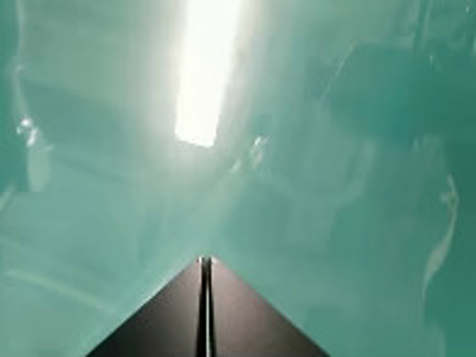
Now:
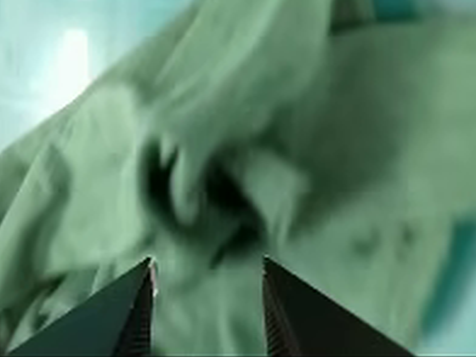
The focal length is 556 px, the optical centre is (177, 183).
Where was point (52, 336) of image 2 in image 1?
on the gripper
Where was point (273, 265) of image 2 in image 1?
on the gripper
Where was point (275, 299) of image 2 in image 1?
on the gripper
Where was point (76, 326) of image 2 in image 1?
on the gripper
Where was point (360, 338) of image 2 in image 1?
on the gripper
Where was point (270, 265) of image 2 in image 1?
on the gripper
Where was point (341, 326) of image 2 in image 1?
on the gripper
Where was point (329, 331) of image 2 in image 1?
on the gripper
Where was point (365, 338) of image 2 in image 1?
on the gripper
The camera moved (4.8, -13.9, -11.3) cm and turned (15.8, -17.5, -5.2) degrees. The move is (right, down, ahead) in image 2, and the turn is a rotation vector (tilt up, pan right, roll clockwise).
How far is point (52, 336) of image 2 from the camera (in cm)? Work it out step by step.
Match in image 1: it moves with the camera, so can't triangulate
Depth ≈ 13.7 cm
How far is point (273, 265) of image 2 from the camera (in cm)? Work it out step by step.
Match in image 1: it moves with the camera, so can't triangulate
Depth ≈ 18.6 cm
